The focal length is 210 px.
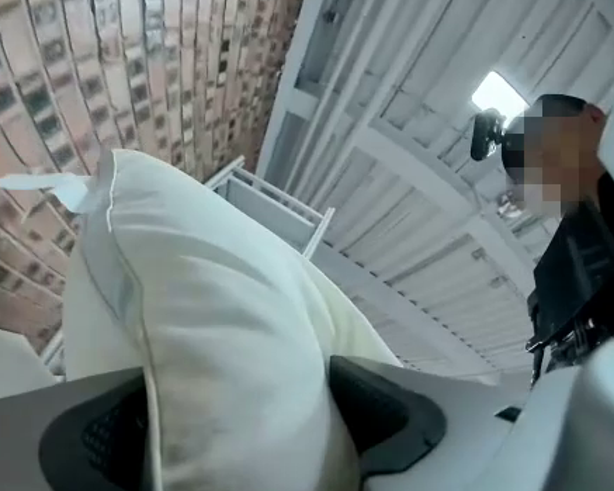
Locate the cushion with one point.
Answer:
(217,391)

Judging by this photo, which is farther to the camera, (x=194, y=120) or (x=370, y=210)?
(x=370, y=210)

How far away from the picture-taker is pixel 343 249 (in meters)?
2.834

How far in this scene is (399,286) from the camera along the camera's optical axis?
9.414ft

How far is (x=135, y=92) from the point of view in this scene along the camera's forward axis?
0.354 metres

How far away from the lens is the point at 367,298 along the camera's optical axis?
111.78 inches

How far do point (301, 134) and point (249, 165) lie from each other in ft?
2.443

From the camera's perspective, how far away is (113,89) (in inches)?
11.49

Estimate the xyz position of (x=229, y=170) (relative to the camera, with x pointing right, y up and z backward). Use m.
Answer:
(-0.407, 0.413, -1.070)

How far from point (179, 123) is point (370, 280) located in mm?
2812

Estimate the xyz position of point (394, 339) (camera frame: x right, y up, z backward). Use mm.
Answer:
(1623, -1666, -3664)

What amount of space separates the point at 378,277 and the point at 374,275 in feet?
0.273

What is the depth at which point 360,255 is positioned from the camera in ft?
9.107

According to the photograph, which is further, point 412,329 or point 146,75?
point 412,329

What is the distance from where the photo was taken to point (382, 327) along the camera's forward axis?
3.531 meters

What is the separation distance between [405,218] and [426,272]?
31.55 inches

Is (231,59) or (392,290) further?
(392,290)

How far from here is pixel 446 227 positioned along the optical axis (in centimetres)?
202.4
